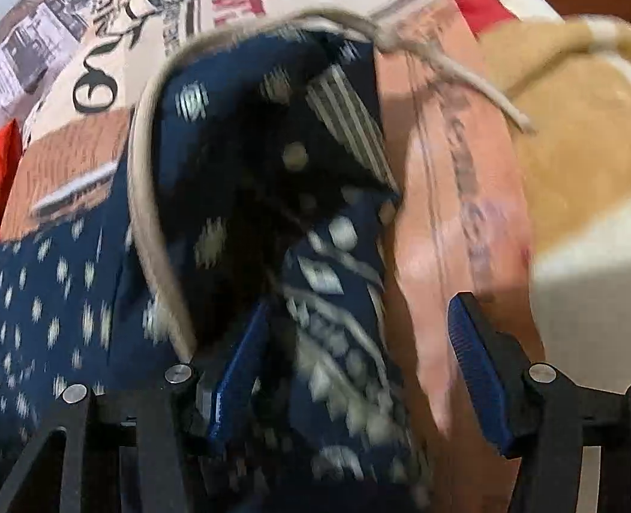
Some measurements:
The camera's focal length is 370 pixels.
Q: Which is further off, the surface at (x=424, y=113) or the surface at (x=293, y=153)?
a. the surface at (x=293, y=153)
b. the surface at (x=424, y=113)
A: b
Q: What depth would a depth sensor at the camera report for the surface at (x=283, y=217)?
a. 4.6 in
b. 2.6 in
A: a
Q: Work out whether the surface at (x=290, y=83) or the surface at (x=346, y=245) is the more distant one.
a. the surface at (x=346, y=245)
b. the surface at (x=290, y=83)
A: a
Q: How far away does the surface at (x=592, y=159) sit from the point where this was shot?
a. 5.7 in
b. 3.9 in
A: b
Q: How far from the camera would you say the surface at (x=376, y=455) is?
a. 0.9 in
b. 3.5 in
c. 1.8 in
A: b
